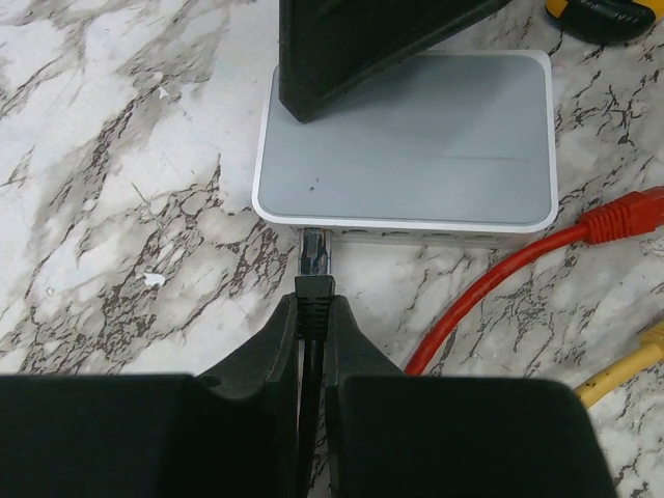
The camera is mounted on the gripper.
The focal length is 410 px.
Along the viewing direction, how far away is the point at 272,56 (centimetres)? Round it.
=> Around 18 centimetres
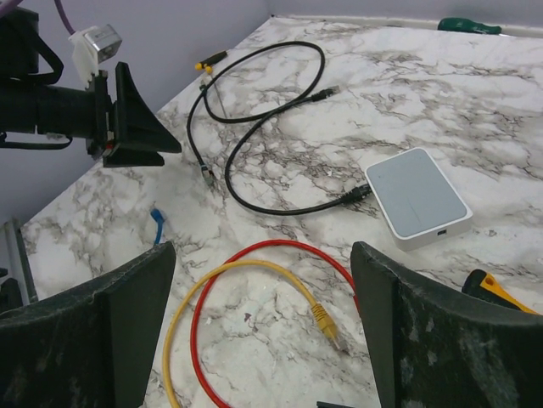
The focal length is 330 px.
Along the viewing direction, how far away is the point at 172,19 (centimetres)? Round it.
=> Around 69 centimetres
